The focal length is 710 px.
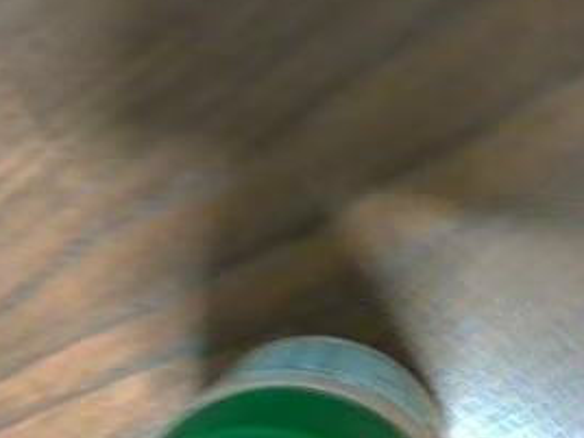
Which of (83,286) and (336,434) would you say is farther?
(83,286)

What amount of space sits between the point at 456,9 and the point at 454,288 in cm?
7.0

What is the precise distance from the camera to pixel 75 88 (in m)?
0.202

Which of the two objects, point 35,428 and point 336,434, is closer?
point 336,434

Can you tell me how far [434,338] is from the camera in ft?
0.616

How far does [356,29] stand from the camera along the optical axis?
19.0 centimetres

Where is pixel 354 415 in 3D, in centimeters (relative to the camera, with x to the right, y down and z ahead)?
(1.1, 3.4, 12.3)

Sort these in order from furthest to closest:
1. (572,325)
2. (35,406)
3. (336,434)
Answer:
(35,406)
(572,325)
(336,434)

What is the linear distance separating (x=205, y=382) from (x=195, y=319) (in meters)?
0.018

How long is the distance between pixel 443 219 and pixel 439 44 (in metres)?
0.044

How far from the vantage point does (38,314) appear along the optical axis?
0.204m

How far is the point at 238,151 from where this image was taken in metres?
0.195

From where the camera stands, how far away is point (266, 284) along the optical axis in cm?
19.4

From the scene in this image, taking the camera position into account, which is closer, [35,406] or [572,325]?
[572,325]

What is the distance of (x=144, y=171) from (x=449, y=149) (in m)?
0.083

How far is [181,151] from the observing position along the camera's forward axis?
0.197 meters

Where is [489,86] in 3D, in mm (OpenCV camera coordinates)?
(49, -33, 186)

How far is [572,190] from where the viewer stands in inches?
7.20

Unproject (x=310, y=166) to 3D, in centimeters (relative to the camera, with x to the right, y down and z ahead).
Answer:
(0.4, -1.4, 19.2)

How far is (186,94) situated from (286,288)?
6.0 centimetres

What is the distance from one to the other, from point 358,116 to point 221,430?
0.333 feet

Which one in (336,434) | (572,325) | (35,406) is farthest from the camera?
(35,406)

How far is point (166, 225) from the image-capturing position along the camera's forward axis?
0.650 feet
